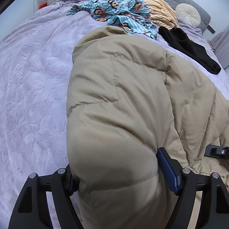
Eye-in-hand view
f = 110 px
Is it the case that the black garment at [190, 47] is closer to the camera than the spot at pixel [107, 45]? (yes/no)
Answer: No.
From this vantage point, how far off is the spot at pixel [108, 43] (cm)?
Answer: Approx. 12.1 cm.
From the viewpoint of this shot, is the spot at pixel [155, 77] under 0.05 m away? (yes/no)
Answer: No.
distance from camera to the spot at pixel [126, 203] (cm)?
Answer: Approx. 6.6 cm.
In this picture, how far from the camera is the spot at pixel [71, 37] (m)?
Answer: Approx. 0.277 m.
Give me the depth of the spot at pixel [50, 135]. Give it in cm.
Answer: Approx. 16.0 cm.
